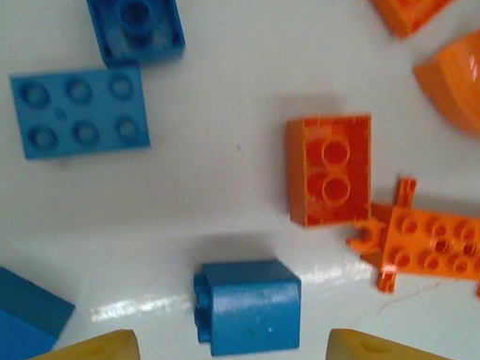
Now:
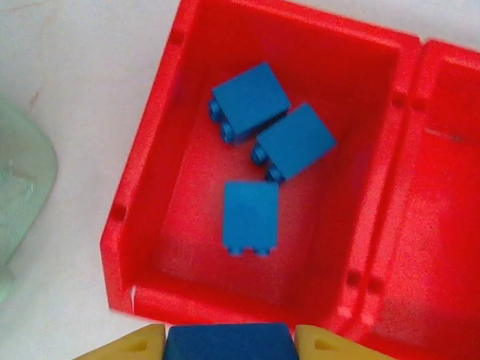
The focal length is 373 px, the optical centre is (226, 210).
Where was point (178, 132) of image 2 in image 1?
out of view
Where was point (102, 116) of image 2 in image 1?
out of view
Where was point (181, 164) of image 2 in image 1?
out of view
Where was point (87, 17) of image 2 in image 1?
out of view
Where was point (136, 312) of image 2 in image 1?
out of view
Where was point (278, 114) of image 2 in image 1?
out of view
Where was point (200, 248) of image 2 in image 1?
out of view
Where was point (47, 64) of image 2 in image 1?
out of view
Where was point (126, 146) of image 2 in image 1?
out of view
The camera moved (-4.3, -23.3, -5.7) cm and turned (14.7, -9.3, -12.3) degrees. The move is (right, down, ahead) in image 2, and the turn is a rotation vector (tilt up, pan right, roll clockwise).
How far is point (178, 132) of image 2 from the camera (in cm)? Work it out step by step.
Same point in image 1: out of view, so can't triangulate
Depth ≈ 21.6 cm
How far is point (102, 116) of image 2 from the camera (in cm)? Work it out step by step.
Same point in image 1: out of view, so can't triangulate
Depth ≈ 25.6 cm
